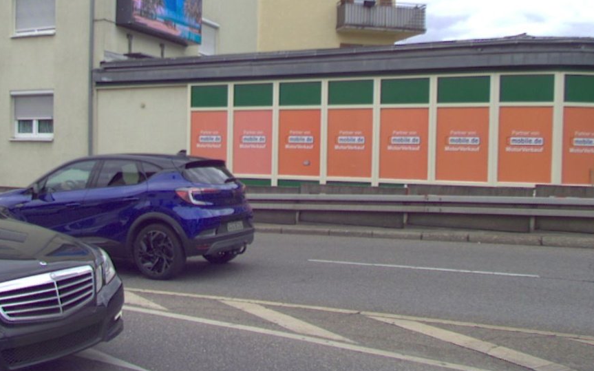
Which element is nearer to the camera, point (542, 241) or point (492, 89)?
point (542, 241)

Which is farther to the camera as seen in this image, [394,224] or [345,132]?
[345,132]

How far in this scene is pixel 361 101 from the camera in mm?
15409

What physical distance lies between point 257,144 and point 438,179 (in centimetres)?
415

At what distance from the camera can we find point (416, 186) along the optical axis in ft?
43.3

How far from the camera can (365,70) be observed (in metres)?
15.2

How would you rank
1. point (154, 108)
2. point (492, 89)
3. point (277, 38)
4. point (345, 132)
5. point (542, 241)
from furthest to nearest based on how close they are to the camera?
point (277, 38), point (154, 108), point (345, 132), point (492, 89), point (542, 241)

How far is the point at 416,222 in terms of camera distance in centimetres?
1321

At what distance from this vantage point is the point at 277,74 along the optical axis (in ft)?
52.0

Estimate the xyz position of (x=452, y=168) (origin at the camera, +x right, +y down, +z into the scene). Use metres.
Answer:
(3.13, -0.34, 14.86)

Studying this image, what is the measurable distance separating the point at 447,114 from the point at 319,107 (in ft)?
8.99

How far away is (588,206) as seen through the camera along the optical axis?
12.1 meters

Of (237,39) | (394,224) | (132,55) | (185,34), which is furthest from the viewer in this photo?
(237,39)

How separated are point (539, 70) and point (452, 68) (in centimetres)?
161

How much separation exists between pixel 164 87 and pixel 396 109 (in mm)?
5803

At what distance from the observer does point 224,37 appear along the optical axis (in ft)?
80.8

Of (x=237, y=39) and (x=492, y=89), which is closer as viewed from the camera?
(x=492, y=89)

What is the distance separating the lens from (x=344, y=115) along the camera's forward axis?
51.0 feet

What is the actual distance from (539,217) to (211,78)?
25.8ft

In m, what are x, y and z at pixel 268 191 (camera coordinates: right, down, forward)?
(-0.34, 0.06, 8.10)

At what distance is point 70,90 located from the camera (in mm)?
18038

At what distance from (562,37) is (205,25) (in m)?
12.4

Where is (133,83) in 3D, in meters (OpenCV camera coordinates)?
(-4.22, -2.56, 17.30)
